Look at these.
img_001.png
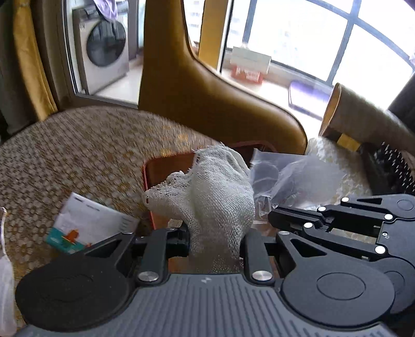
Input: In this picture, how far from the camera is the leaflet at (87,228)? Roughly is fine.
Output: 0.20 metres
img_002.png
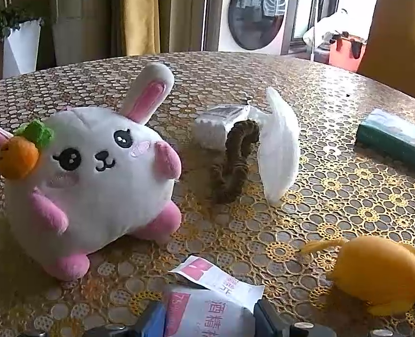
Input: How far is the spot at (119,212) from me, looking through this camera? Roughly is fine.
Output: 0.20 metres
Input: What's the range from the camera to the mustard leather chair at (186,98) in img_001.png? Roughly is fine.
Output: 0.60 metres
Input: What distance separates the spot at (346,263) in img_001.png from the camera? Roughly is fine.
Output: 0.06 metres
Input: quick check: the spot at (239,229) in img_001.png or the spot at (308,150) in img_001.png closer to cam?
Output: the spot at (239,229) in img_001.png
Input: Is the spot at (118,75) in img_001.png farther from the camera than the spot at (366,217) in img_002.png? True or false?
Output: true
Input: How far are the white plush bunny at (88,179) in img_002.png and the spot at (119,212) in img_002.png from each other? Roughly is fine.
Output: 0.03 metres
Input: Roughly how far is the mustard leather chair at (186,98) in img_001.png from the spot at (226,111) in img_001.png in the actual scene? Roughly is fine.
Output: 0.14 metres
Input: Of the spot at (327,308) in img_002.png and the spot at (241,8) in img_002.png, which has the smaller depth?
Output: the spot at (327,308) in img_002.png
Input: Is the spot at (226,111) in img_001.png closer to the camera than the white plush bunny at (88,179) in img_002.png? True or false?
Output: false
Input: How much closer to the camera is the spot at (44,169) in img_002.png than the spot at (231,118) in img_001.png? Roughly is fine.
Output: 0.40 metres
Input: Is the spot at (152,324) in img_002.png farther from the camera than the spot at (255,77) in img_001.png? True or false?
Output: false
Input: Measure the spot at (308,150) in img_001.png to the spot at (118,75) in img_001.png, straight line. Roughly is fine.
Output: 1.85 metres
